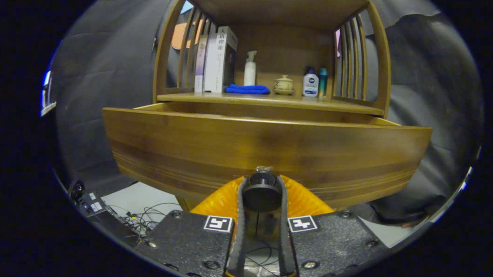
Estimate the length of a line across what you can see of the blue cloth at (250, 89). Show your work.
Physical size: about 14.0 cm
Edges: (226, 88), (269, 90)
Apparent size = sqrt((269 - 226)^2 + (90 - 88)^2) = 43 px
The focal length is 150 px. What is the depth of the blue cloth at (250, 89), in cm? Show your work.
Distance = focal length * physical size / apparent size = 150 * 14.0 / 43 = 48.8 cm
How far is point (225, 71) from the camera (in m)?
0.47
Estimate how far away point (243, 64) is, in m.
0.59
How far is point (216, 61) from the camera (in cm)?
43.6
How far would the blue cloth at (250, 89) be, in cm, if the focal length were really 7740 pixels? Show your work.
Distance = focal length * physical size / apparent size = 7740 * 14.0 / 43 = 2520.0 cm
